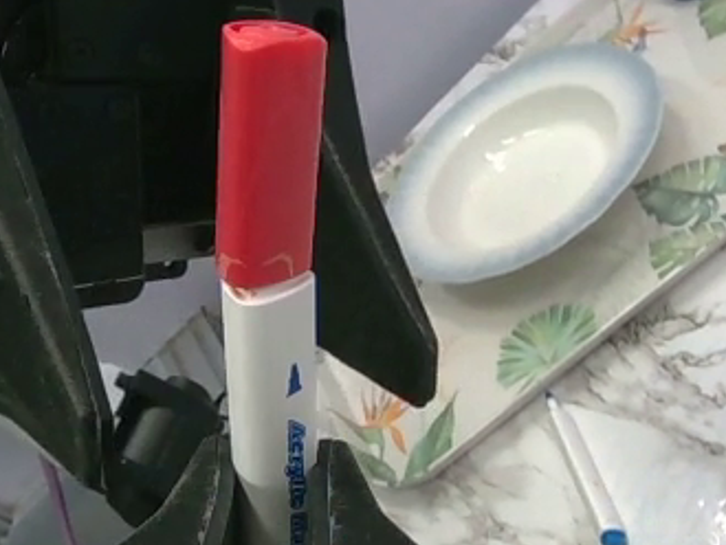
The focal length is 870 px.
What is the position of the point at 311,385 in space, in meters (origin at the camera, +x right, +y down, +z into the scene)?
(-0.007, 0.016, 0.118)

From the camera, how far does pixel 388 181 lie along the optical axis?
75.7 cm

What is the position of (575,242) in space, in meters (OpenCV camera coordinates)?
(0.138, -0.018, 0.575)

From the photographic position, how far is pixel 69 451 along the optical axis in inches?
4.84

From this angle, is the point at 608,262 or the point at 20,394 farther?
the point at 608,262

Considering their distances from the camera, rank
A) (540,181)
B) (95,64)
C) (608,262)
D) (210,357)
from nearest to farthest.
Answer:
(95,64), (608,262), (540,181), (210,357)

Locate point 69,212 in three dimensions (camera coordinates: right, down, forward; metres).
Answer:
(-0.063, -0.013, 0.184)

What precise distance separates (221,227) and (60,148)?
0.09 metres

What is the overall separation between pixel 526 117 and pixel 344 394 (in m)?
0.24

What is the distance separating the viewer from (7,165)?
0.439 feet

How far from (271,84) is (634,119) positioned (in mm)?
501

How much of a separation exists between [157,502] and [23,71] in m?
0.37

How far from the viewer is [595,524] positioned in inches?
17.39

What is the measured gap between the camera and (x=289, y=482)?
12.0cm

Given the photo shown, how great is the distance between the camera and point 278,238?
10.8 cm

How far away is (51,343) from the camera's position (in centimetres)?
12.3

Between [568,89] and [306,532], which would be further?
[568,89]

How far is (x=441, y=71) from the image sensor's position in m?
0.84

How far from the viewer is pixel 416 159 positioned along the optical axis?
68.0 centimetres

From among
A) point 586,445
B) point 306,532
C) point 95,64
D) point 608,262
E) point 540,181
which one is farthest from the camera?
point 540,181

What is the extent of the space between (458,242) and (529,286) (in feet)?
0.21

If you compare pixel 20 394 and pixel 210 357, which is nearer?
pixel 20 394

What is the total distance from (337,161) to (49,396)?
6.9 centimetres
